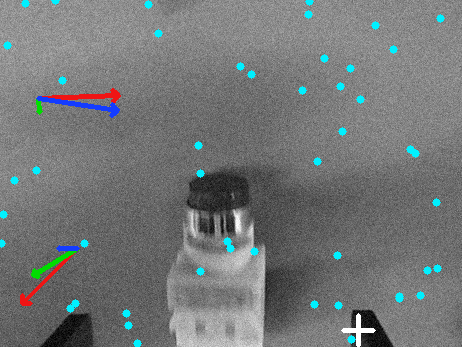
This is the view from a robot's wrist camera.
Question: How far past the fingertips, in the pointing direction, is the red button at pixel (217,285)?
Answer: 0.6 cm.

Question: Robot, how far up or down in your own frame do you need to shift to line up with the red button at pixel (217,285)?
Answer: Up by 1.2 cm.

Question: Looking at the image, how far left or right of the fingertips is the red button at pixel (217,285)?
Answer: Left by 0.3 cm.

